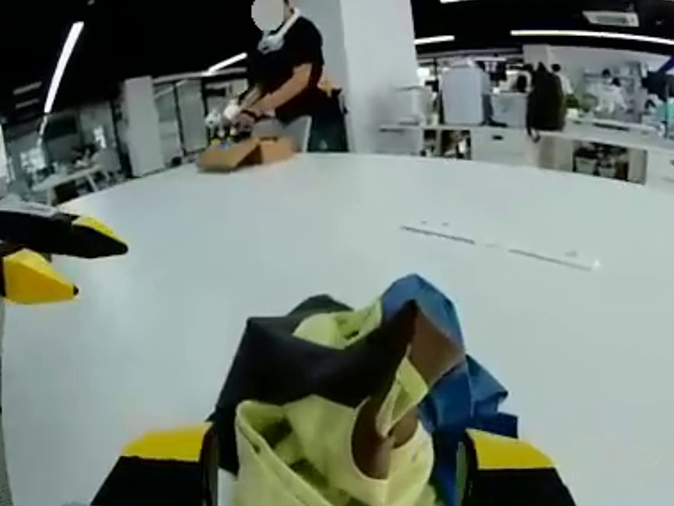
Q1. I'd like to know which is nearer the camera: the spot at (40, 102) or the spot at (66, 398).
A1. The spot at (66, 398), I think.

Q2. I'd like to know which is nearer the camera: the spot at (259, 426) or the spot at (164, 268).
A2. The spot at (259, 426), I think.

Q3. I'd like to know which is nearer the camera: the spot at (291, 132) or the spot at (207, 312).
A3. The spot at (207, 312), I think.

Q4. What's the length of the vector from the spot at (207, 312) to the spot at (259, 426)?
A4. I'd say 23.8 cm.

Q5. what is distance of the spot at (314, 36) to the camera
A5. Estimated at 148.6 cm.

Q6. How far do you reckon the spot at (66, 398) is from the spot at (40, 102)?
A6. About 612.3 cm.

